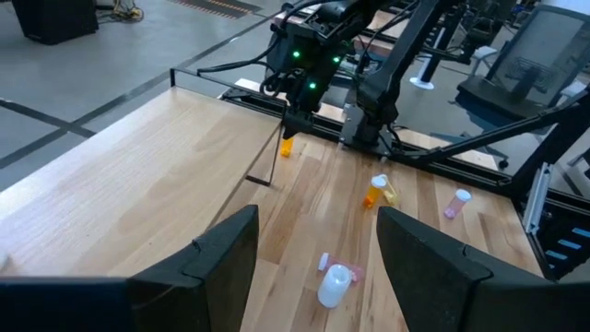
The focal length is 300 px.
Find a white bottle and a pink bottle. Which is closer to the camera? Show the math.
White bottle: at (335, 285), depth ≈ 38.3 cm
Pink bottle: at (462, 197), depth ≈ 56.3 cm
Depths: 38.3 < 56.3
Closer: white bottle
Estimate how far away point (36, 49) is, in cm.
247.9
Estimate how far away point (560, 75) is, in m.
1.897
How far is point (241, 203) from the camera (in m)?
0.528
